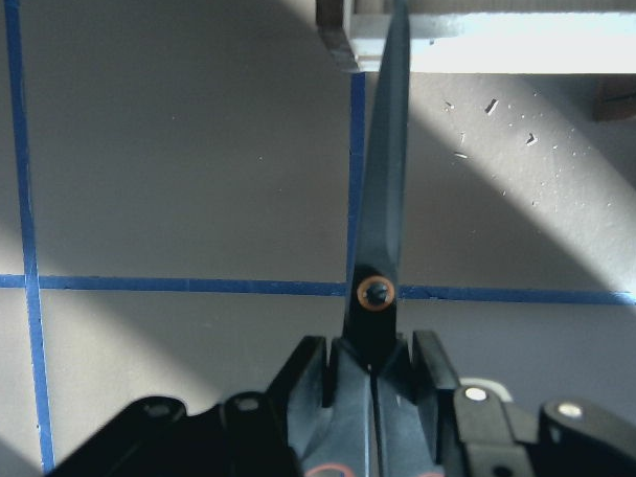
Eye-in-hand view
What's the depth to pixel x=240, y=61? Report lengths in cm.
33.0 centimetres
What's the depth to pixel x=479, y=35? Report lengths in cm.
17.2 centimetres
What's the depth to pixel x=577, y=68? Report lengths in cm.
21.1 centimetres
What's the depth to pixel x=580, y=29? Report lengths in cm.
16.6 centimetres
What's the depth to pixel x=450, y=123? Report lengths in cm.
33.0 centimetres
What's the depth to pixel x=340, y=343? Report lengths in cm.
13.9 centimetres
